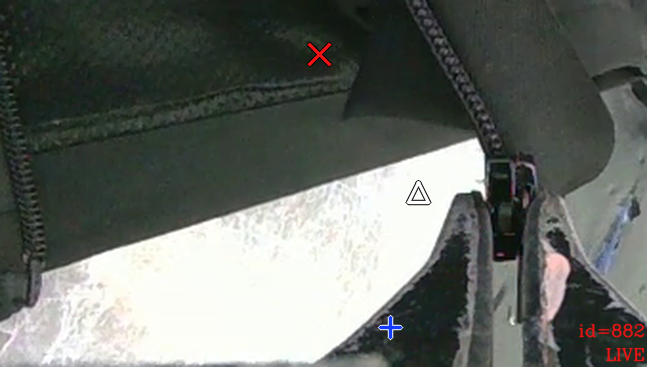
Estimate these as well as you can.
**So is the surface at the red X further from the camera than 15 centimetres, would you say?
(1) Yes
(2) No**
(1) Yes

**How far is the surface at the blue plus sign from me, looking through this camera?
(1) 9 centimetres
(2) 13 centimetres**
(1) 9 centimetres

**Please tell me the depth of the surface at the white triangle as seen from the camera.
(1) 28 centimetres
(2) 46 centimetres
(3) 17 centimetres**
(1) 28 centimetres

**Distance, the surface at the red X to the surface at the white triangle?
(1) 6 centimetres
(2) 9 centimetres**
(1) 6 centimetres

